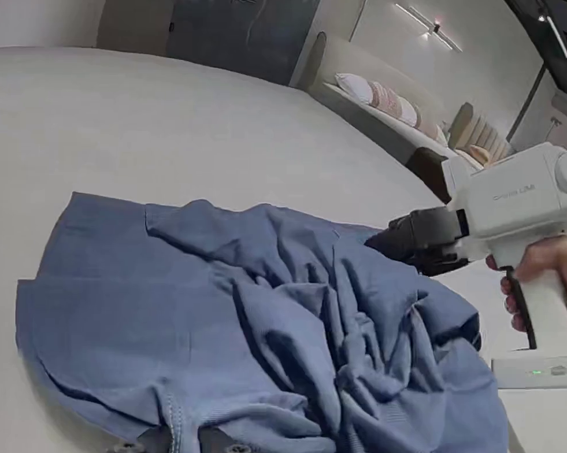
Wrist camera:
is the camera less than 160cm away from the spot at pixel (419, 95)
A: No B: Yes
A: No
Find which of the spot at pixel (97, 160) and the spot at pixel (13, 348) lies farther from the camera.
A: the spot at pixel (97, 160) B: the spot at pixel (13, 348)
A: the spot at pixel (97, 160)
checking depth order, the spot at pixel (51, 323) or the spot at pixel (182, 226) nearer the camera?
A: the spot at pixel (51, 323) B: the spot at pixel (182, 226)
A: the spot at pixel (51, 323)
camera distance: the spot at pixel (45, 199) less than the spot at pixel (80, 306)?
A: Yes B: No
B: No
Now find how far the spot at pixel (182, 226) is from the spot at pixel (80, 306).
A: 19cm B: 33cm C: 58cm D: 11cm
D: 11cm
